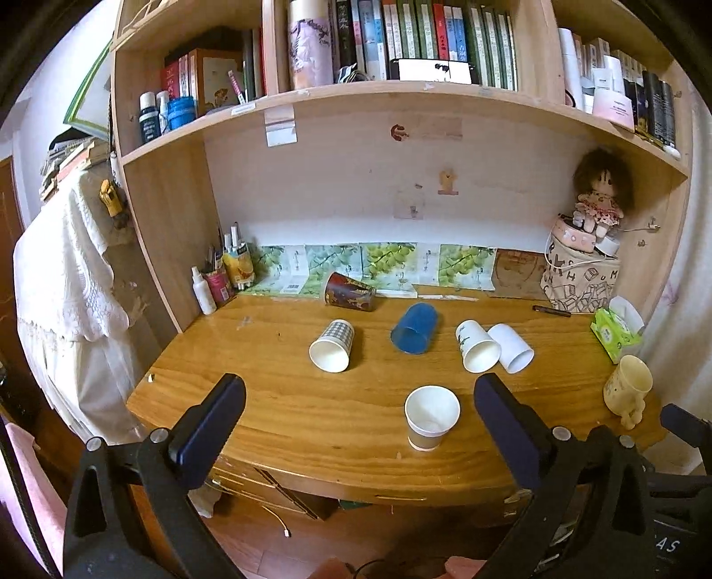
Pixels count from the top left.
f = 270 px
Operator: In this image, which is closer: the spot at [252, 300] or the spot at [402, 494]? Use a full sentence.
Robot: Depth-wise, of the spot at [252, 300] and the spot at [402, 494], the nearer is the spot at [402, 494].
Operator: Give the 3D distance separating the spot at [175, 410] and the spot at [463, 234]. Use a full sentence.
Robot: The vector from the spot at [175, 410] to the spot at [463, 234] has a length of 763 mm.
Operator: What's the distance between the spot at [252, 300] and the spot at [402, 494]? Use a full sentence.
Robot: The distance from the spot at [252, 300] to the spot at [402, 494] is 592 mm.
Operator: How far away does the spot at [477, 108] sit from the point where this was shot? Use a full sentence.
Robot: The spot at [477, 108] is at a depth of 466 mm.
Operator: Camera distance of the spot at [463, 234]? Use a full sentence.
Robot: The depth of the spot at [463, 234] is 649 mm.
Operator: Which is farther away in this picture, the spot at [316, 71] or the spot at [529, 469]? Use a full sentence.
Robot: Between the spot at [316, 71] and the spot at [529, 469], the object deeper in the scene is the spot at [316, 71].
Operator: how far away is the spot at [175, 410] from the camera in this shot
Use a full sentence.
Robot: The distance between the camera and the spot at [175, 410] comes out to 405 mm.
